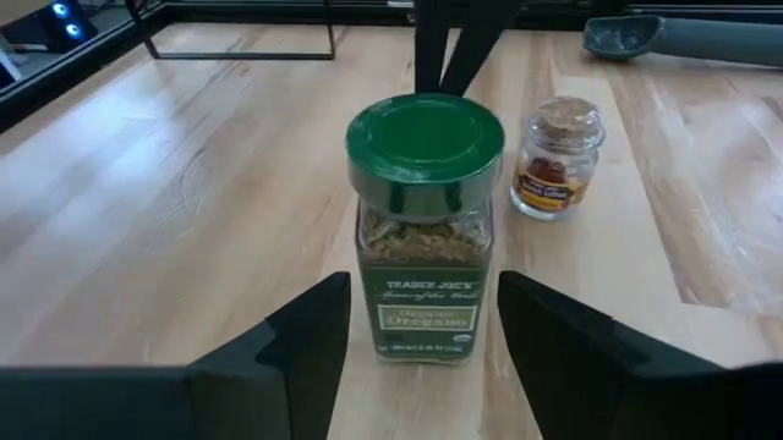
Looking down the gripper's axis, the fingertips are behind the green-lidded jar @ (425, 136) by 1.3 cm.
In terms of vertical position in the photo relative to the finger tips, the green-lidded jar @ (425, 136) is further up.
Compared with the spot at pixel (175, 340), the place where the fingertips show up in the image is higher.
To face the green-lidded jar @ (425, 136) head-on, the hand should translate 0.2 cm left and 4.1 cm up.
